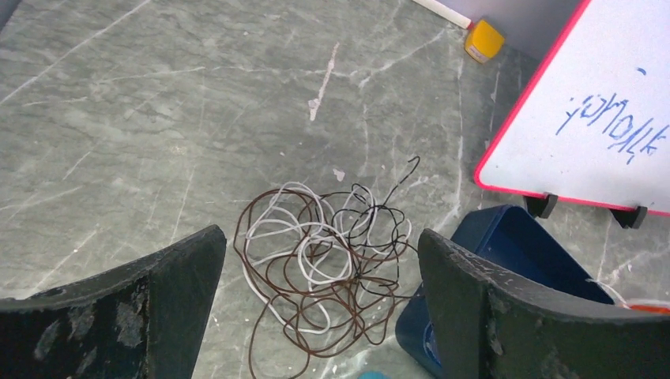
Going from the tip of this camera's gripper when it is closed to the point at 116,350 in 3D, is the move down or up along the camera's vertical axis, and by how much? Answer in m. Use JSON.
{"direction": "down", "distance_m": 0.018}

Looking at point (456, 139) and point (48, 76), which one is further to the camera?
point (456, 139)

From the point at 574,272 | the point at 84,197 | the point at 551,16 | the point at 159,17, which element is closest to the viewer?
the point at 84,197

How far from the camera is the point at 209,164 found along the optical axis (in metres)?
0.32

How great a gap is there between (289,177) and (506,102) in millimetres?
319

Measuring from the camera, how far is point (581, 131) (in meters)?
0.35

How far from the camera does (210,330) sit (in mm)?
295

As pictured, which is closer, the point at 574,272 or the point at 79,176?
the point at 79,176

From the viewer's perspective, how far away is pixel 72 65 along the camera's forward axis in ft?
0.99

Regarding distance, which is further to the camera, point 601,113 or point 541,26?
point 541,26

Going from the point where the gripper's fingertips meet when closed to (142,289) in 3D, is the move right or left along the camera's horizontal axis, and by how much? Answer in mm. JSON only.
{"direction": "left", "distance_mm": 42}

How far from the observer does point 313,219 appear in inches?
13.56

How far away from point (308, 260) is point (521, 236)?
246 millimetres

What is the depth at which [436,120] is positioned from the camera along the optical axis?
1.365ft

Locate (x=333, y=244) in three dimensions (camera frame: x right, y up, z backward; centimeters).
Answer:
(-0.1, -5.3, -34.5)

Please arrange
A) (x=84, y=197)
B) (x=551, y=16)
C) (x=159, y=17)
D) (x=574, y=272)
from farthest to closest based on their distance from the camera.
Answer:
(x=551, y=16), (x=574, y=272), (x=159, y=17), (x=84, y=197)

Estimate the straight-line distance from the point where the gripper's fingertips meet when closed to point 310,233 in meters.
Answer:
0.19

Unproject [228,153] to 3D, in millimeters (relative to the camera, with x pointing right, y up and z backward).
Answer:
(-102, 37, -331)

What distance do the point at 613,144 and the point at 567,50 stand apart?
0.477 feet

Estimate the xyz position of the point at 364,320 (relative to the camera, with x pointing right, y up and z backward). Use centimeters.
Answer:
(3.0, -12.8, -34.0)

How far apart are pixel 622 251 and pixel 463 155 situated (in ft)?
0.93

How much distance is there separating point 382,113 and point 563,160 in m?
0.21

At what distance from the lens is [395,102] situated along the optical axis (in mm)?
403

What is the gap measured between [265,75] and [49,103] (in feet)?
0.63

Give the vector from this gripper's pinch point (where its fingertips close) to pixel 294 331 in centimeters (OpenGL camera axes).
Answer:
(-3.1, -11.3, -16.8)

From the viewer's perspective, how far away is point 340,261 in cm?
34.4

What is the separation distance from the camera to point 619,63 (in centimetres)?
30.9
